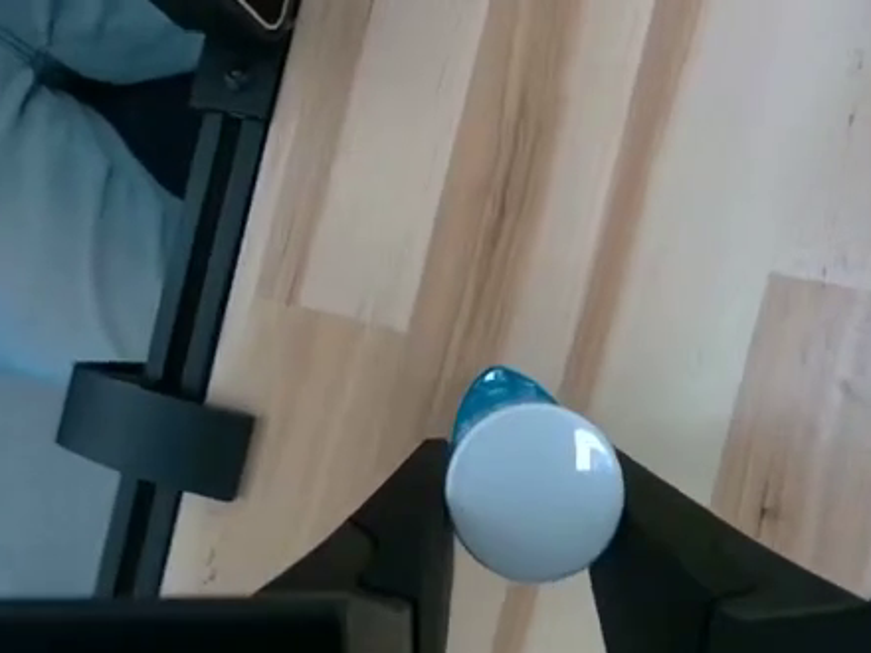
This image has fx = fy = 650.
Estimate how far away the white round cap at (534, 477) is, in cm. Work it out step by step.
Actual size ~ 2.2 cm
Edge pixels: (534, 404), (534, 580)
Size in pixels = 580 - 404 = 176 px
Depth = focal length * actual size / size in pixels = 650 * 2.2 / 176 = 8.1 cm
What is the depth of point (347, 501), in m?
0.178
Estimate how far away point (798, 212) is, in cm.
15.9
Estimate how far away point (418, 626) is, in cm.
6.5
